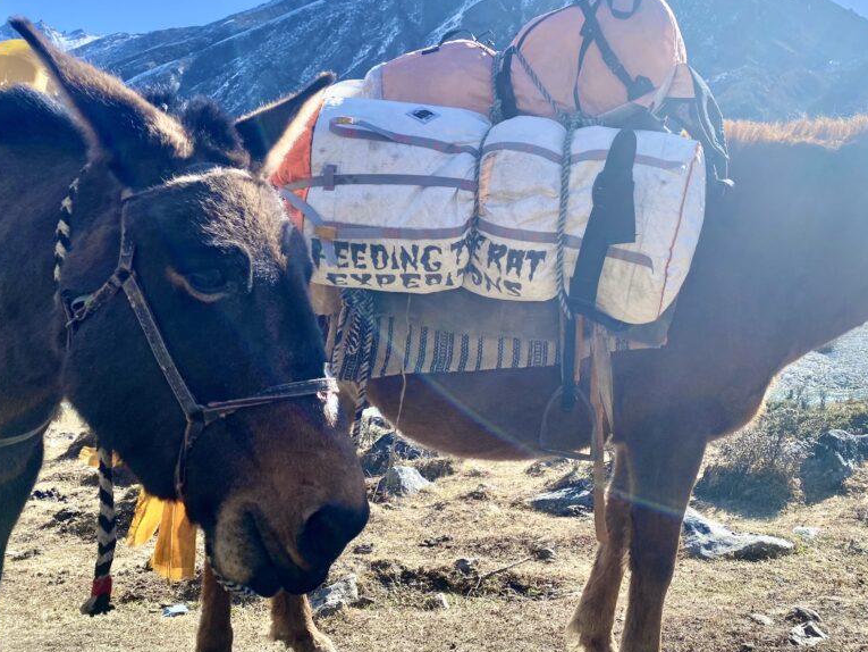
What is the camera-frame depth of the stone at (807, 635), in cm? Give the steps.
Edge pixels: (788, 635), (827, 635)
True size across the line of sight ≈ 23.3 cm
Size in the image = 827 - 788 = 39 px
Focal length ≈ 690 px
Distance from the camera = focal length * true size / size in the image = 690 * 23.3 / 39 = 412.2 cm
